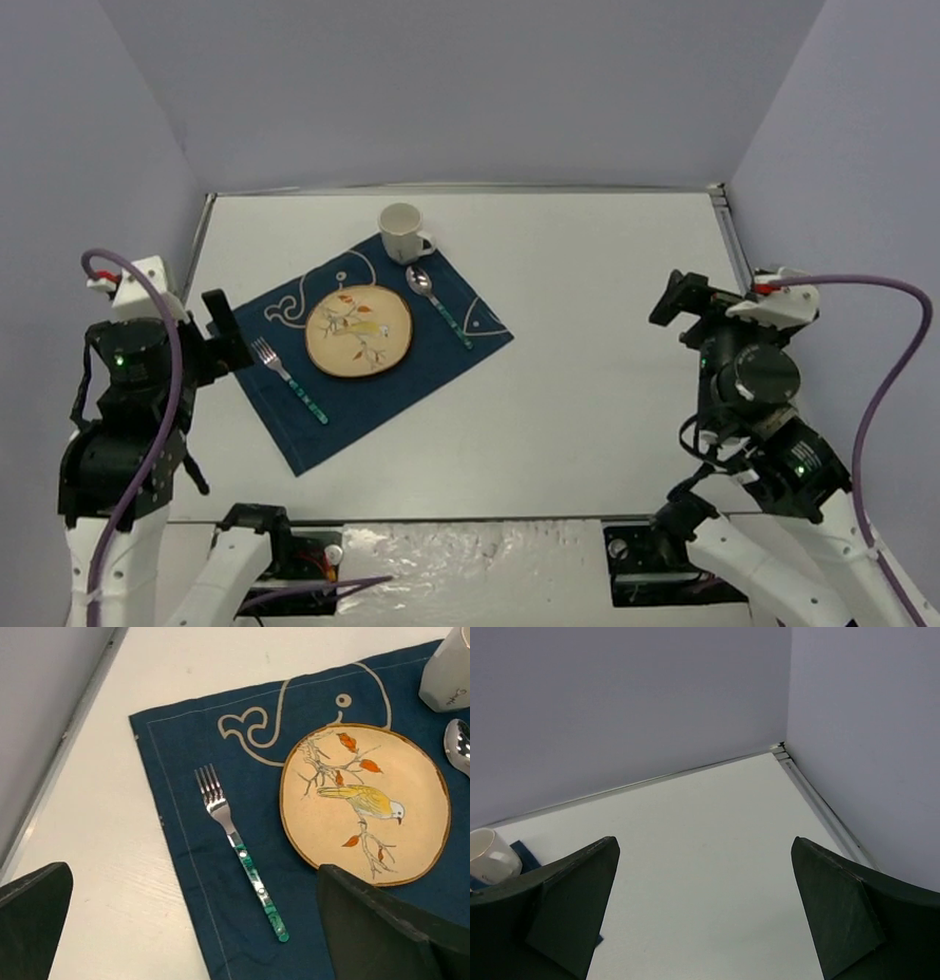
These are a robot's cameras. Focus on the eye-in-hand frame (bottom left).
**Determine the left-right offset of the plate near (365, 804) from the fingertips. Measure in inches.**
It's 7.3 inches right.

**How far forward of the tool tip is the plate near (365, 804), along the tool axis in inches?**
9.5 inches forward.

